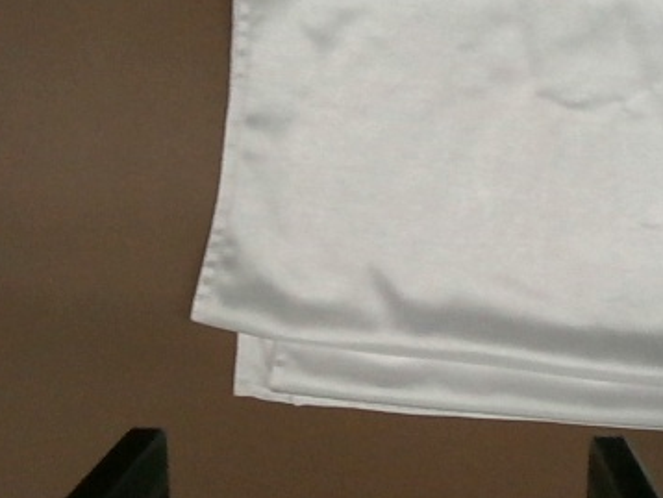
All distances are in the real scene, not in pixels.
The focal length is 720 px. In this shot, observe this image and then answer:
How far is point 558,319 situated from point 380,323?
0.127m

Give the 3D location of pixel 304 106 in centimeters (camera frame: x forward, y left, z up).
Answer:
(52.6, 1.9, 10.5)

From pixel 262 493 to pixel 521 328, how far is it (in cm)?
22.4

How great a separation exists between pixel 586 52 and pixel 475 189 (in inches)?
5.05

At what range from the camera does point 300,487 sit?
1.779 ft

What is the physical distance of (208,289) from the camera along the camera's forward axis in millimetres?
529

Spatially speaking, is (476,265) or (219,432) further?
(219,432)

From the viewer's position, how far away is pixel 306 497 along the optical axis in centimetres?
54.2

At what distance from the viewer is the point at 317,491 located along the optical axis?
54.1 cm

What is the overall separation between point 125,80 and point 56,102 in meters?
0.054

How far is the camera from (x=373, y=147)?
520 millimetres

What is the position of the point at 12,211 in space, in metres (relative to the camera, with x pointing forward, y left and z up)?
(0.567, 0.236, 0.029)

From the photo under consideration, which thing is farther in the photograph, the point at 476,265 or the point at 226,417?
the point at 226,417

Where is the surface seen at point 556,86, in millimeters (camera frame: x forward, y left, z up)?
(497, -162, 118)

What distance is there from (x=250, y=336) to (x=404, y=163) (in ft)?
0.542

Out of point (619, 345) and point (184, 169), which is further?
point (184, 169)

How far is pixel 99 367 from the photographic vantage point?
0.562 meters

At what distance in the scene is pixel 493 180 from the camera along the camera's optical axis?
507 millimetres

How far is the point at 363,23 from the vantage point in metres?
0.515

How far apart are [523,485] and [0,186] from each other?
1.459ft

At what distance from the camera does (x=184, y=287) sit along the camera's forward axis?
0.549m
